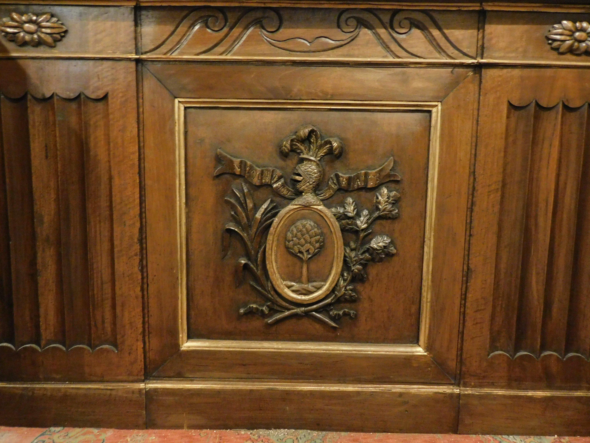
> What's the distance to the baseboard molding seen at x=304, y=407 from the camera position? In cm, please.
117.9 centimeters
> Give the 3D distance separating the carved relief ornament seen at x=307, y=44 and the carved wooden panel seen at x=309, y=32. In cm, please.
2.1 centimeters
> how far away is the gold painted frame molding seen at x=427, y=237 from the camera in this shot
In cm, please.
115.2 centimeters
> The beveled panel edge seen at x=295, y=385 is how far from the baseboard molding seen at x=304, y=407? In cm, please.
4.5 centimeters
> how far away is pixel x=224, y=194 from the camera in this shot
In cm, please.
115.6 centimeters
